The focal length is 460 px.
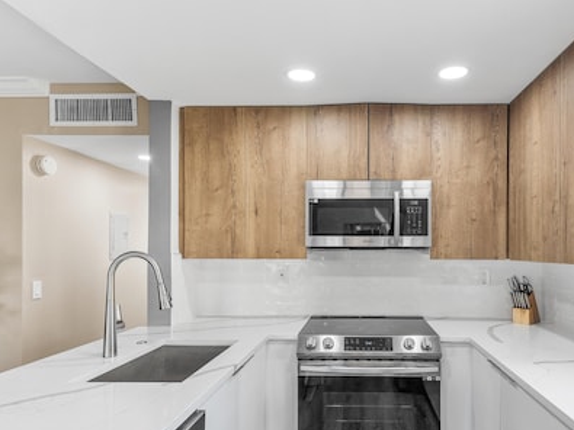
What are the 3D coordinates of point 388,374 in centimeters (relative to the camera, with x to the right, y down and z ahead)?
(51, 80, 222)

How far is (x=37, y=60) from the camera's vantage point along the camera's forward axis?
2.93 meters

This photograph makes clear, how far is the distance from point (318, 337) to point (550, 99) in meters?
1.62

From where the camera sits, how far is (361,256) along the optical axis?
2.98 meters

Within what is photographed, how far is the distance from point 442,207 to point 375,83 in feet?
2.70

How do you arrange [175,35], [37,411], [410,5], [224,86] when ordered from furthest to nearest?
[224,86], [175,35], [410,5], [37,411]

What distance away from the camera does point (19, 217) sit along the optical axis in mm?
3330

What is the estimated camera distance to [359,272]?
2.98m

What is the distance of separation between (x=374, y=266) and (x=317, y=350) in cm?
86

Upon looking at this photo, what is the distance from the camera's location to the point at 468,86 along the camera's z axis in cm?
242

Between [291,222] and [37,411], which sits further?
[291,222]

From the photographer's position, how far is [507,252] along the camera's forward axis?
8.55 ft

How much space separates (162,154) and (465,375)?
83.3 inches

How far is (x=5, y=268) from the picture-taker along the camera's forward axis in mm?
3301

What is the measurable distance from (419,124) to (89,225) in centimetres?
288

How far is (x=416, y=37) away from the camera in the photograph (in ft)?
6.21

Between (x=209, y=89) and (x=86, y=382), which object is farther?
(x=209, y=89)

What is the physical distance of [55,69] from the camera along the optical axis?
3045 millimetres

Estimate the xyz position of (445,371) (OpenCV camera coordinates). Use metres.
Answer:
(0.82, 0.81, 2.25)

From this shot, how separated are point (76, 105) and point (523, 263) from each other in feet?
10.1

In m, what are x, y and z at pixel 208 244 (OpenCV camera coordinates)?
(-0.46, 0.19, 2.90)

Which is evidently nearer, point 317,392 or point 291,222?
point 317,392

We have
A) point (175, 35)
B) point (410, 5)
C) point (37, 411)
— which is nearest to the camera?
point (37, 411)
